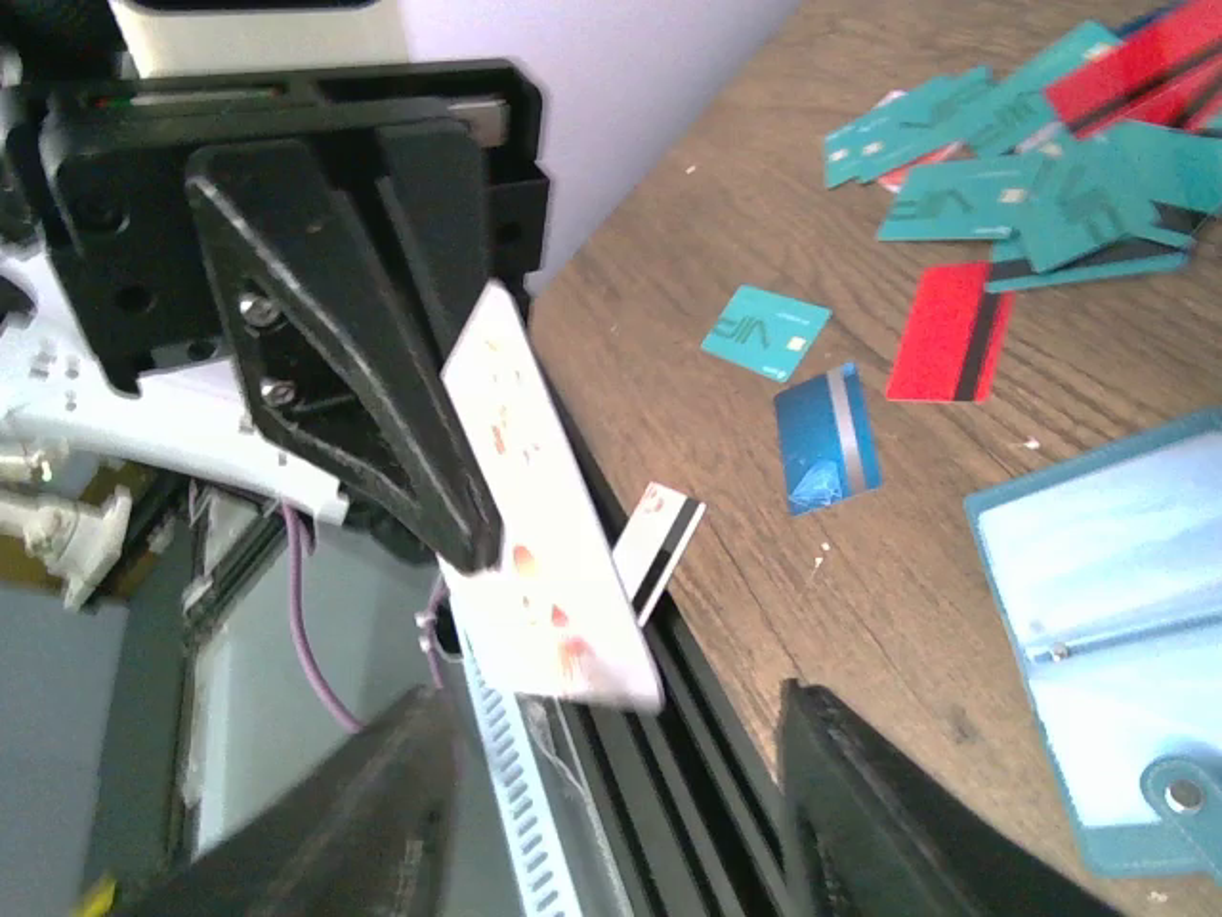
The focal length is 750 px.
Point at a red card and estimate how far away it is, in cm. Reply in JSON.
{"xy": [951, 339], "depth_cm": 39.7}
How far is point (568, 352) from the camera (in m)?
0.635
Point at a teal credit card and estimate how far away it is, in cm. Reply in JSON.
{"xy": [965, 199], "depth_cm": 42.6}
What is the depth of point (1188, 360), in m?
0.316
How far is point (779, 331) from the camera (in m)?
0.483
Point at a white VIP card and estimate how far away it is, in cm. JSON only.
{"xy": [545, 619], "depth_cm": 11.3}
